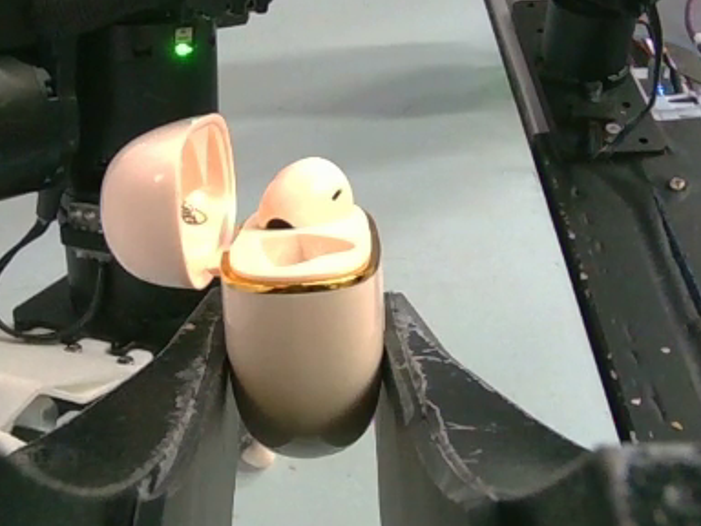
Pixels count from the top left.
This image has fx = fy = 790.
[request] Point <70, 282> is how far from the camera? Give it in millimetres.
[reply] 275
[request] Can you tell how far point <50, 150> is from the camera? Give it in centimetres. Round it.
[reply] 22
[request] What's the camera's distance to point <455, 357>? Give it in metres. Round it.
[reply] 0.43
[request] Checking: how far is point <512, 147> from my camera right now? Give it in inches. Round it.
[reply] 21
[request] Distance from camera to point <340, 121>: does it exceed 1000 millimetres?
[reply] No
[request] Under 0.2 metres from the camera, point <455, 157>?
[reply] No
